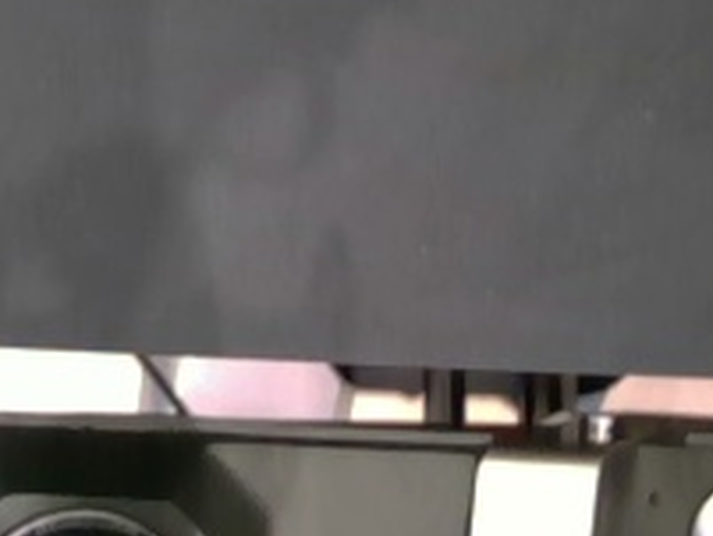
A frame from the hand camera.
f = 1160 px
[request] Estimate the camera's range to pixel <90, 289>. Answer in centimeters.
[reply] 36.6 cm
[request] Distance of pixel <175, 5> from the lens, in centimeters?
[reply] 32.0 cm
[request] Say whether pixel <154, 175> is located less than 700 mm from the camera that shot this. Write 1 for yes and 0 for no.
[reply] 1
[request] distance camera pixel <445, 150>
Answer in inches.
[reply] 14.1 in
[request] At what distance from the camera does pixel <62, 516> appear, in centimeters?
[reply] 42.8 cm
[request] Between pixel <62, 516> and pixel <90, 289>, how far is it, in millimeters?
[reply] 111 mm
